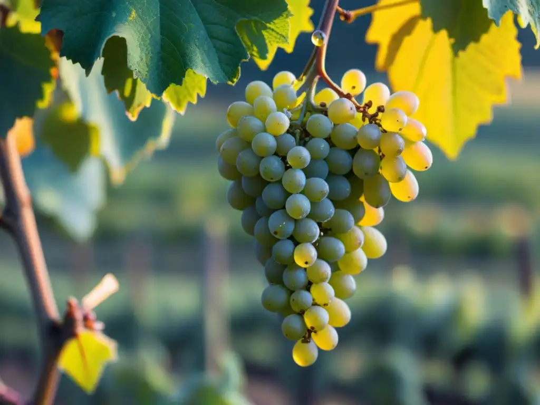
[request] Depth estimate for the single grape at 377,190, please. In centimeters, please. Digits only.
[reply] 55.8
[request] Next, the distance between the single grape at 377,190 and the bunch of backlit grapes at 317,192. In centimeters, please. Digits only.
[reply] 3.4
[request] What depth does the camera see the bunch of backlit grapes at? In centimeters, please. Digits only.
[reply] 55.3
[request] What's nearer the camera in this picture, the spot at 25,67 or the spot at 85,32?
[reply] spot at 85,32
